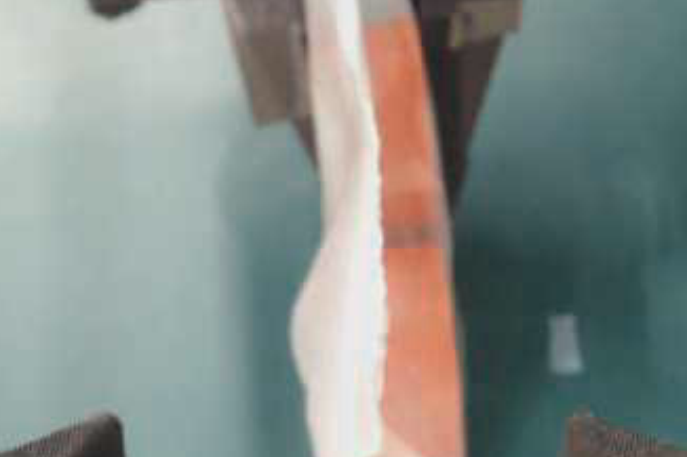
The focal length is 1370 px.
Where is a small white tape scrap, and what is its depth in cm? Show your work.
Location: (570, 342)
Edges: (565, 314), (565, 375)
Size in pixels = 375 − 314 = 61 px
True size ≈ 2.0 cm
Distance = focal length × true size / size in pixels = 1370 × 2.0 / 61 = 44.9 cm
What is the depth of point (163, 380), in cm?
42.9
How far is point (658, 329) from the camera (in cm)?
42.3
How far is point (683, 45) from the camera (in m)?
0.45
